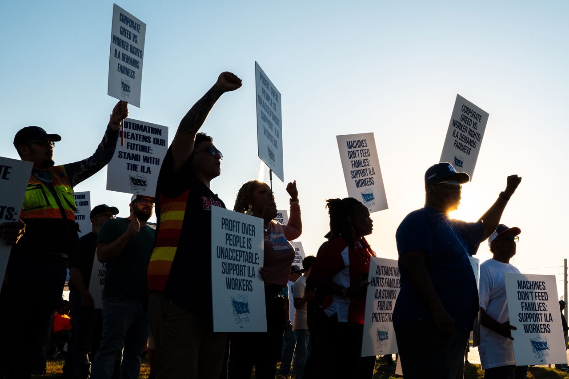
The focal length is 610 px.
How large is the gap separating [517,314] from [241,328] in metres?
3.22

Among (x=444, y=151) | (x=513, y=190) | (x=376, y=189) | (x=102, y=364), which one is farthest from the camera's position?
(x=376, y=189)

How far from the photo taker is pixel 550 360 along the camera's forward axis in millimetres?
6047

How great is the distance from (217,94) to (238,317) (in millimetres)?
1391

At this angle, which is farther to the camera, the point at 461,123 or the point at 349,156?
the point at 349,156

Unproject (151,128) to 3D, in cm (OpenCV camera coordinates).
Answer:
(-173, -80, 798)

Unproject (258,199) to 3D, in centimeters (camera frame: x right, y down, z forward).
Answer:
(-23, 9, 557)

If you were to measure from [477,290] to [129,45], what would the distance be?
17.0ft

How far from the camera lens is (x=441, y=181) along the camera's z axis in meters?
4.32

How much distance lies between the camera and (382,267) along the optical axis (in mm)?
5586

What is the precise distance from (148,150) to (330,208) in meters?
2.88

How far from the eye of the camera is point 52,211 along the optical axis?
15.2ft

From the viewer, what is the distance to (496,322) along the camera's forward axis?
579cm

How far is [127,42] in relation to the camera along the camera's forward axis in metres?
7.36

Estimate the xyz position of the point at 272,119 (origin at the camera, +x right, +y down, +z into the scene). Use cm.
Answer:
(-13, -78, 688)

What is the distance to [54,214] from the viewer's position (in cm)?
464

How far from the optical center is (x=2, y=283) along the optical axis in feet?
13.2

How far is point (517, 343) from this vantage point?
572 cm

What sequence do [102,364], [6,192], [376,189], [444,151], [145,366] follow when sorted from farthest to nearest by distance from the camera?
[145,366] → [376,189] → [444,151] → [102,364] → [6,192]

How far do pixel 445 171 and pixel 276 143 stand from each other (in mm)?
2866

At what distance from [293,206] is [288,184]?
0.77ft

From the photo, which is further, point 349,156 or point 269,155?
point 349,156

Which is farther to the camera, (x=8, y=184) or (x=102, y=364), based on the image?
(x=102, y=364)
